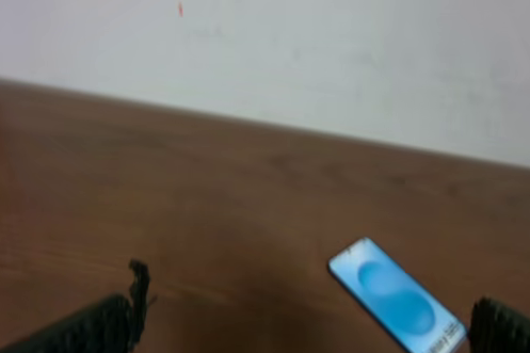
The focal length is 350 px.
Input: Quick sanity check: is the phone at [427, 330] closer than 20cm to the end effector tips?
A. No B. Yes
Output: A.
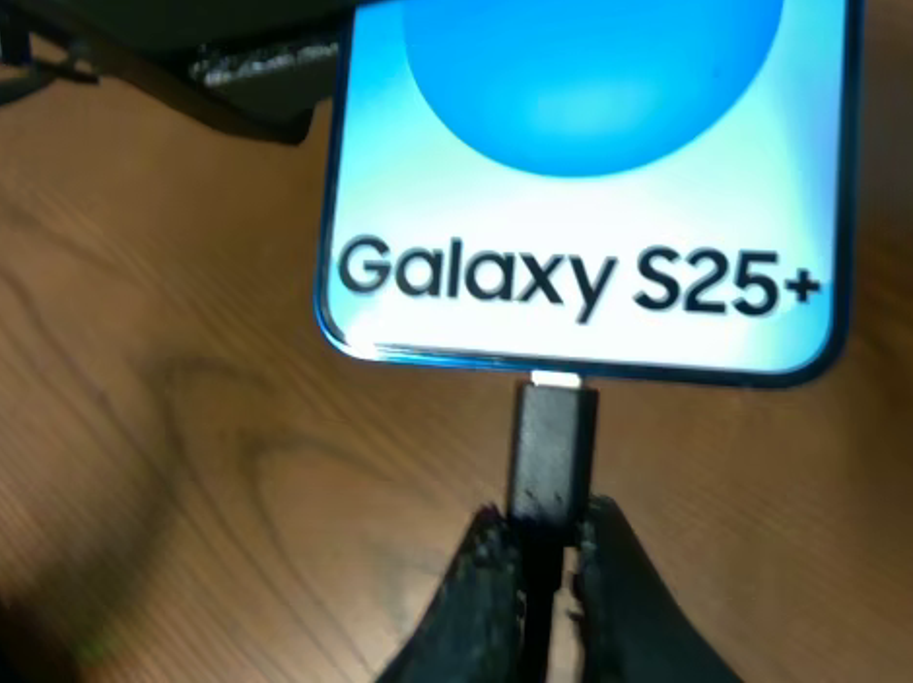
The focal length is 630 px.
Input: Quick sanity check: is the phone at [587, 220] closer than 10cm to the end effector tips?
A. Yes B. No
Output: A.
